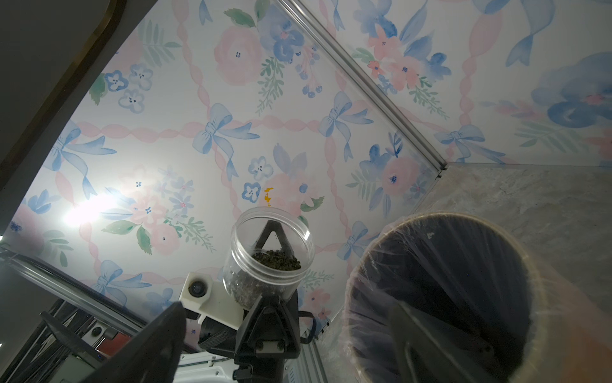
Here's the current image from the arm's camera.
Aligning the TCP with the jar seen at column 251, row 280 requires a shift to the left.
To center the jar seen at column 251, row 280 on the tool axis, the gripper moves 3.8 centimeters to the left and 6.3 centimeters down.
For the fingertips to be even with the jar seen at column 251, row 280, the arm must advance 7.6 centimeters.
